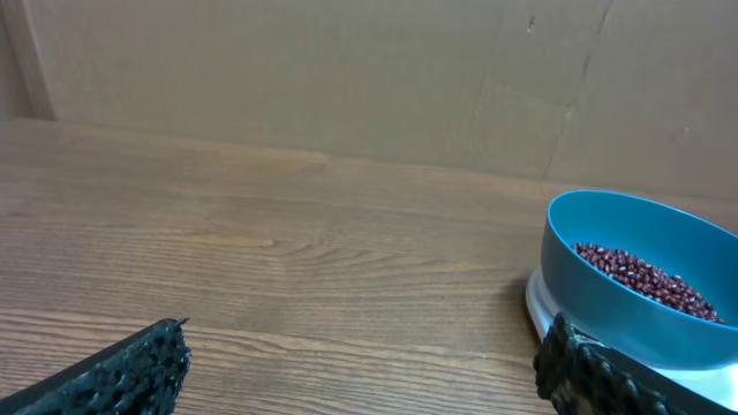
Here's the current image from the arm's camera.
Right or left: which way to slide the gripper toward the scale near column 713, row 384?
Right
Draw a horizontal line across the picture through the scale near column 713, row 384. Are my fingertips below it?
No
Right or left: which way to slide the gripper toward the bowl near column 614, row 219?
Right
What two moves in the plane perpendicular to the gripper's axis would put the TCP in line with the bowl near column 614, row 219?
23.5cm right / 9.4cm down
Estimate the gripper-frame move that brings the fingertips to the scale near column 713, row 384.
25.5cm right / 16.6cm down / 12.0cm forward
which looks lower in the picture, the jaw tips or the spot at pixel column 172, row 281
The jaw tips
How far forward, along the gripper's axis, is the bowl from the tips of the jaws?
24.7cm
